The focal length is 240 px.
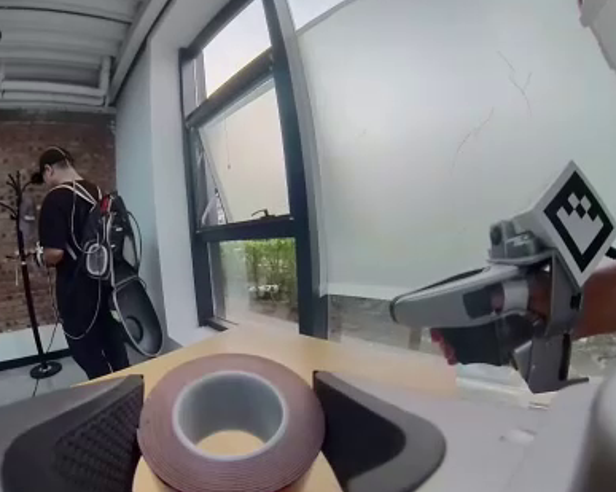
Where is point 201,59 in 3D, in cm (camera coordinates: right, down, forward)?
(-75.1, -156.3, 156.2)

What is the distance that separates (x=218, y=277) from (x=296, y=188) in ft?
3.344

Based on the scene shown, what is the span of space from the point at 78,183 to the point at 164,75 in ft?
3.692

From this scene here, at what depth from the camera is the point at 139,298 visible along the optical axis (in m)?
1.072

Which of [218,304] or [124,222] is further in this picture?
[218,304]

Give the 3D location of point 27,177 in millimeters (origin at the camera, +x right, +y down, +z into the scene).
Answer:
(-2458, -708, 1174)

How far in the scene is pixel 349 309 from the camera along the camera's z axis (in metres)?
1.123

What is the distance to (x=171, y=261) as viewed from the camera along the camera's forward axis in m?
1.404

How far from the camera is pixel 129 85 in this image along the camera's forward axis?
155.3 centimetres

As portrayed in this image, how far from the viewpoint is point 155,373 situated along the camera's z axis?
432 millimetres

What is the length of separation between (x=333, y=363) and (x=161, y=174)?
1505mm

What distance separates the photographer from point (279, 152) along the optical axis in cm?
124.7

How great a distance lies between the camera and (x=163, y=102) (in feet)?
4.434

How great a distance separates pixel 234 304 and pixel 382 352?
134.1 cm

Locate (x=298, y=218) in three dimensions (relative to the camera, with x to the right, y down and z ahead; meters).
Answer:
(-0.038, -0.115, 1.037)

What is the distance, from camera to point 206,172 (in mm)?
1593

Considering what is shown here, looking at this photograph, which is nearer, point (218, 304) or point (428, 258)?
point (428, 258)

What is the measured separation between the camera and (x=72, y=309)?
0.743m

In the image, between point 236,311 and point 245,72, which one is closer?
point 245,72

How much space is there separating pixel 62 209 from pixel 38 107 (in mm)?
1950

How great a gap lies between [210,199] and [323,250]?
0.988 metres
